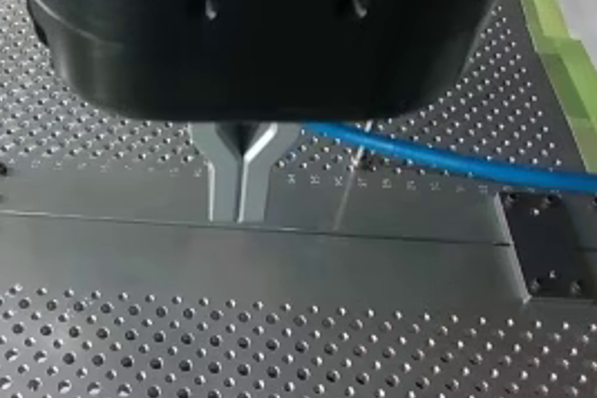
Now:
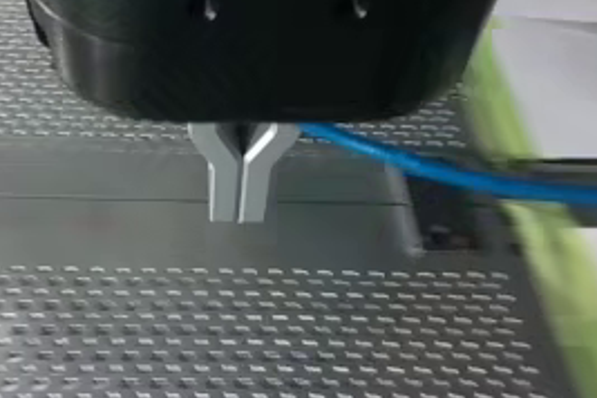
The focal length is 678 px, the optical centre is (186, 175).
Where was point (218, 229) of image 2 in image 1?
[304, 262]
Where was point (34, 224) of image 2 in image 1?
[114, 249]
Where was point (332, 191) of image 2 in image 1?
[427, 226]
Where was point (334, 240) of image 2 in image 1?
[430, 280]
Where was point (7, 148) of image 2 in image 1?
[88, 169]
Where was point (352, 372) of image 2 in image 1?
out of view
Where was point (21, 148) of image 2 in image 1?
[101, 169]
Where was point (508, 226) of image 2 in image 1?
out of view
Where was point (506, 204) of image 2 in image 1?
out of view
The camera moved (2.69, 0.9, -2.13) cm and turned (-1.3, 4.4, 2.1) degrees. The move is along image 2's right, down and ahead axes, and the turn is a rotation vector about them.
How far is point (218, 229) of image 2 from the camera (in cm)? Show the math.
Same point in image 1: (304, 262)
Lens distortion: small
Without the rotation = (304, 262) rotated by (1.3, -4.4, -2.1) degrees = (254, 242)
Shift in x = 254 − 218 = 36 px
Pixels from centre = 254 − 186 = 68 px
Depth = (focal length × move right − pixels from centre × move ahead) / shift = (678 × 2.69 − 68 × (-2.13)) / 36 = (1823.82 − (-144.84)) / 36 = 1968.66 / 36 = 54.7 cm
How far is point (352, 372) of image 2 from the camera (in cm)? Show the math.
Same point in image 1: out of view, so can't triangulate
Depth by eye ≈ 48.5 cm
